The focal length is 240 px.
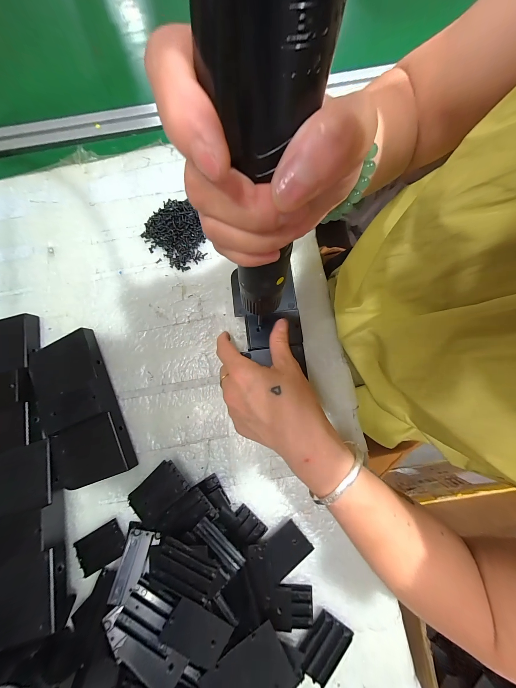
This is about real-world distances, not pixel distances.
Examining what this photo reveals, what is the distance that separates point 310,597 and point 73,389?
0.322 meters

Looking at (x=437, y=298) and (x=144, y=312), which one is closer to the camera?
(x=437, y=298)

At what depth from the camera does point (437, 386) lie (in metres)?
0.180

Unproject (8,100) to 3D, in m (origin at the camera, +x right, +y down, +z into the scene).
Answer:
(-0.770, -0.753, 0.754)

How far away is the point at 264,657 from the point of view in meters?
0.219

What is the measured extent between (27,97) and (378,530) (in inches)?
52.99

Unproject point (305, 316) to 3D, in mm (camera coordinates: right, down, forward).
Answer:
(56, -33, 291)

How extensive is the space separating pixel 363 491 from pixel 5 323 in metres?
0.408

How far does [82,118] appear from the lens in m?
0.356

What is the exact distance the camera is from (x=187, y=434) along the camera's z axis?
0.902ft

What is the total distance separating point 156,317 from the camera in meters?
0.299

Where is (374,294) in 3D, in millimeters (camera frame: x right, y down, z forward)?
(117, -49, 244)

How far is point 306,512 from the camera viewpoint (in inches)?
10.15

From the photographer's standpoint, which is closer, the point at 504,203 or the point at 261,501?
the point at 504,203

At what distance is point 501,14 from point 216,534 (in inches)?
17.79

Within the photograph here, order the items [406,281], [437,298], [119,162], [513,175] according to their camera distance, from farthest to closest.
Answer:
1. [119,162]
2. [406,281]
3. [437,298]
4. [513,175]

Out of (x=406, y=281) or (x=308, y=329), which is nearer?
(x=406, y=281)

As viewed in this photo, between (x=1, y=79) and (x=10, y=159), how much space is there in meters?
0.736

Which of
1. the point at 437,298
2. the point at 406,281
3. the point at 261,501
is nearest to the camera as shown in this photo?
the point at 437,298

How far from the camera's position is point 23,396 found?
0.870ft

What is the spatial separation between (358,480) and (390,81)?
330mm

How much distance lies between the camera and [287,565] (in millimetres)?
245

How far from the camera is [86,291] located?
0.308 meters
